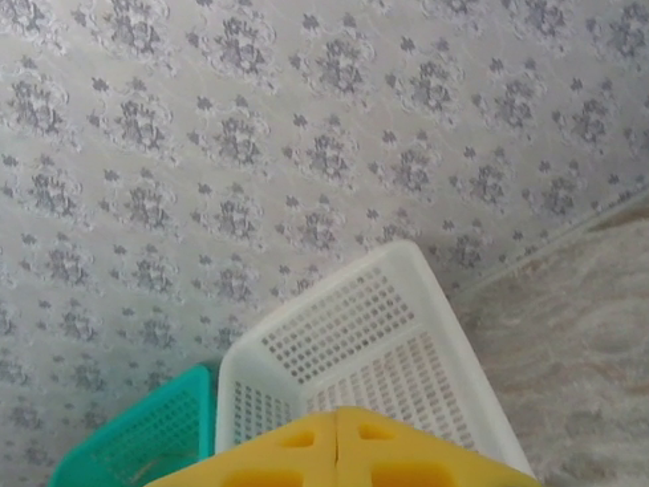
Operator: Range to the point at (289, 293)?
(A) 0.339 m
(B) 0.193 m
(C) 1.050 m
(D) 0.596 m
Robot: D
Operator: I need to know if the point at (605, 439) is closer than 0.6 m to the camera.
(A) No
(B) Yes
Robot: B
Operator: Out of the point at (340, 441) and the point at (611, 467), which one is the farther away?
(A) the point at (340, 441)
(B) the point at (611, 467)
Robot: B
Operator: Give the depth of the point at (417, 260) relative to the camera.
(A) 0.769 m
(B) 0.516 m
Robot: B
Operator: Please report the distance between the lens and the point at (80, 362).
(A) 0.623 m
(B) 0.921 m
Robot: A
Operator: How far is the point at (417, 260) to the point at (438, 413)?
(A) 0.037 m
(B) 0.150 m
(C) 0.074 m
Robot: B
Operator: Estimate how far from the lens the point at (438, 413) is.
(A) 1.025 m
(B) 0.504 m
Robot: B
